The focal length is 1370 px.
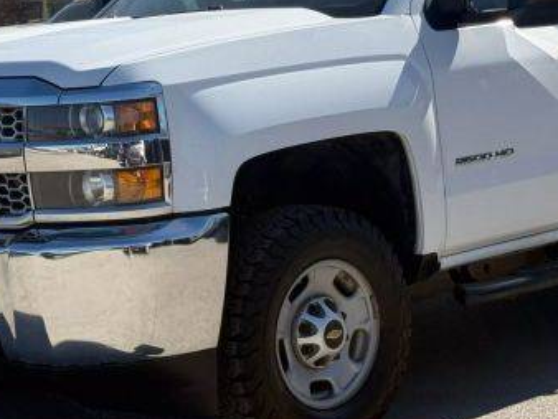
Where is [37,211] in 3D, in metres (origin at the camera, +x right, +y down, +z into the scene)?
(-0.74, 0.01, 4.22)

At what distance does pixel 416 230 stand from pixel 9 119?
1544 millimetres

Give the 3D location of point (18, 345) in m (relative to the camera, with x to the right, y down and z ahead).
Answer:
(-0.79, 0.41, 4.19)

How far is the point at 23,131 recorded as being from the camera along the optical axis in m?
4.21

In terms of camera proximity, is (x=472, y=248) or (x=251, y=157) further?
(x=472, y=248)

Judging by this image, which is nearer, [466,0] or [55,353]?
[55,353]

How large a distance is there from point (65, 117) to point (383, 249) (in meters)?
1.27

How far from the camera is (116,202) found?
4192 millimetres

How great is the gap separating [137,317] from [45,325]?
277mm

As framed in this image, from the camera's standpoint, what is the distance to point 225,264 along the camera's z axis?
4291 mm

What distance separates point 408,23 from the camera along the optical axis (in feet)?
16.2

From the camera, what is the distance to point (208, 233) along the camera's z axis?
13.9ft

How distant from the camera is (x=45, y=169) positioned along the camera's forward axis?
13.7ft

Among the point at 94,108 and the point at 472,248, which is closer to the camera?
the point at 94,108

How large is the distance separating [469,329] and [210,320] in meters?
2.65

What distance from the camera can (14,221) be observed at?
4.26 metres

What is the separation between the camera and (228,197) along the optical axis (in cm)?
430

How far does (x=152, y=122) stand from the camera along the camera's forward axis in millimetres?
4192

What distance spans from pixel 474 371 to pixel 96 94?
241cm

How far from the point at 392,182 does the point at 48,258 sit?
1.40 m

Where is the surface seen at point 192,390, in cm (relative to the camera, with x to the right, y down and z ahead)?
(-27, 57, 432)
